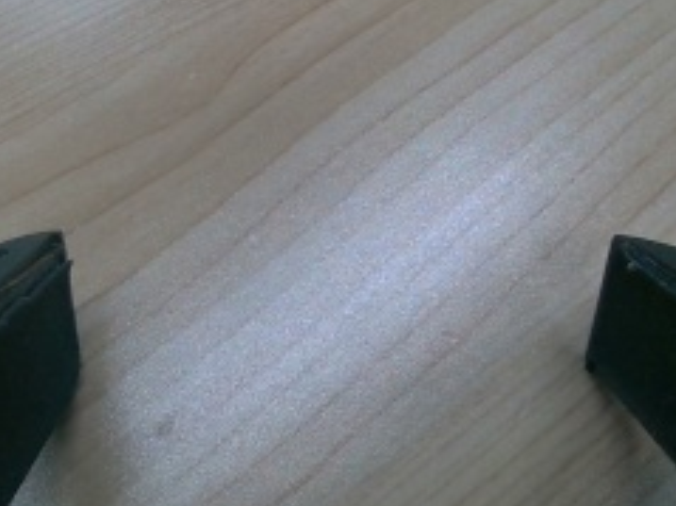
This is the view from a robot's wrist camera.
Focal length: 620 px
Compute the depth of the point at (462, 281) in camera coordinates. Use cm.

about 11.1 cm

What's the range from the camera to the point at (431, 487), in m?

about 0.095 m

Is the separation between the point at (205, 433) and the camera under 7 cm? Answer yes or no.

no

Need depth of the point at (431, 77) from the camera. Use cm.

about 13.1 cm

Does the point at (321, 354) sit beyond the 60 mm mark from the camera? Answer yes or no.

yes

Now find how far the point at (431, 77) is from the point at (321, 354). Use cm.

about 6.4 cm

